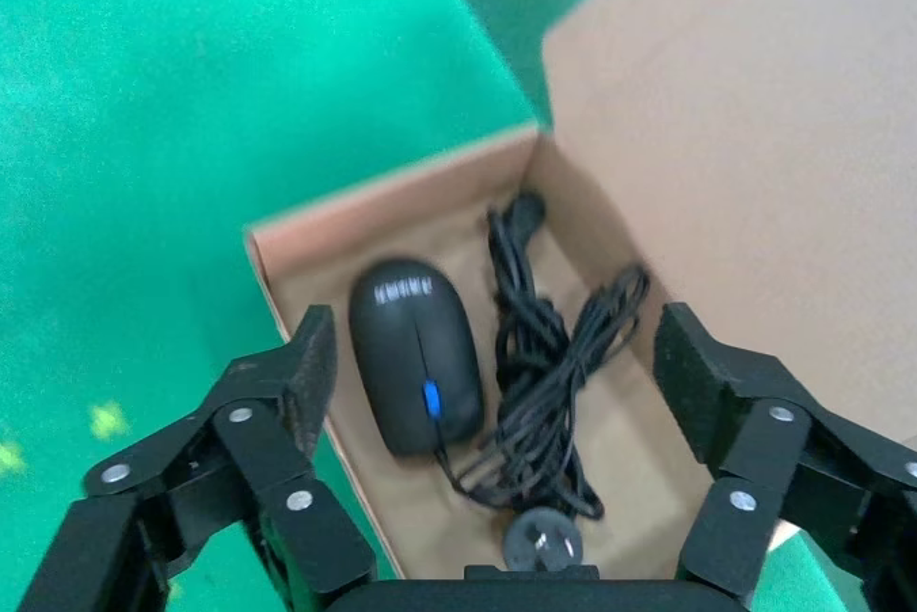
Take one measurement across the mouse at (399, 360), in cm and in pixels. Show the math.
True size ≈ 6.2 cm
Edge pixels: (359, 372), (473, 340)
Apparent size = √((473 − 359)² + (372 − 340)²) = 118 px
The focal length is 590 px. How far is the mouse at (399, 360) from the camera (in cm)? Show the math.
Depth = focal length × true size ÷ apparent size = 590 × 6.2 ÷ 118 = 31.0 cm
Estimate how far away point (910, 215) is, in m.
0.234
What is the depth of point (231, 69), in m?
0.399
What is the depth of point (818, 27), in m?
0.245
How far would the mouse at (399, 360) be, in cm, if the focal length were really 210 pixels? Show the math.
Depth = focal length × true size ÷ apparent size = 210 × 6.2 ÷ 118 = 11.0 cm
